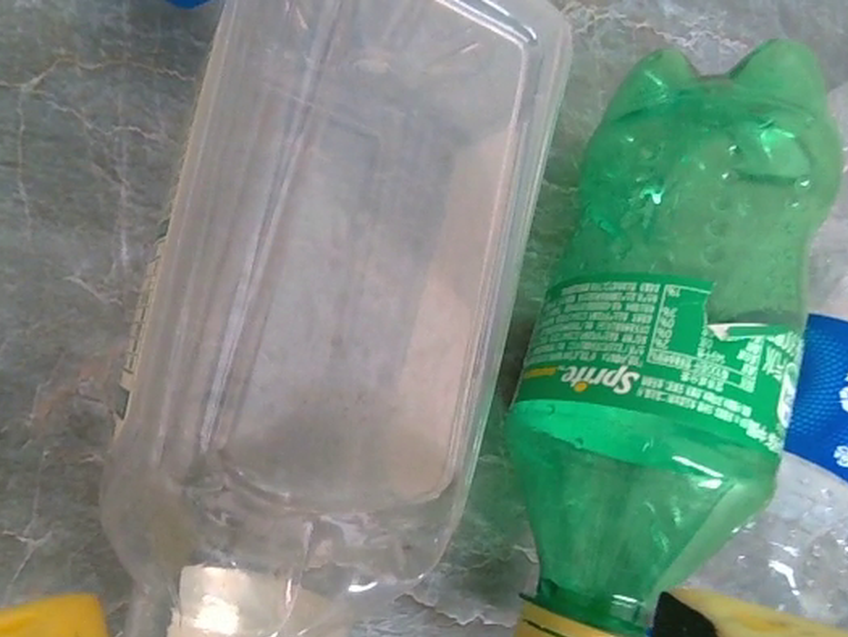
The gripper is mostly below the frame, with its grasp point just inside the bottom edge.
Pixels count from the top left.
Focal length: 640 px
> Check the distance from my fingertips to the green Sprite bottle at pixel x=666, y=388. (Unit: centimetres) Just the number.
7.7
